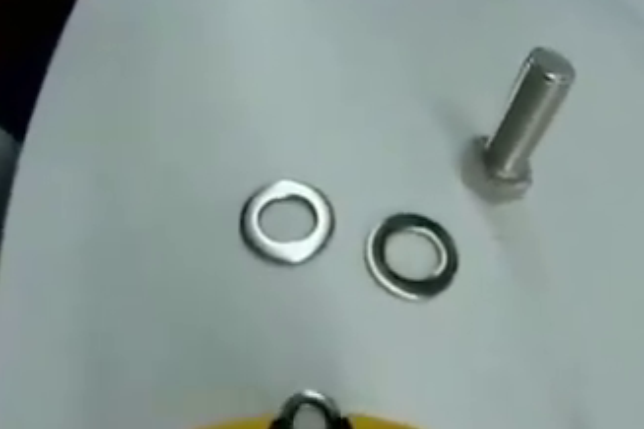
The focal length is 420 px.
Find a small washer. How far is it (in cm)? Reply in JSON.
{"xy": [410, 288], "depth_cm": 14.6}
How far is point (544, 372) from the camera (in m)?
0.128
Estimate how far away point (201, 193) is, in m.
0.171
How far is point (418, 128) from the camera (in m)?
0.189
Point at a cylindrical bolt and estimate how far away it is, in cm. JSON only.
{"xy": [546, 75], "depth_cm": 11.5}
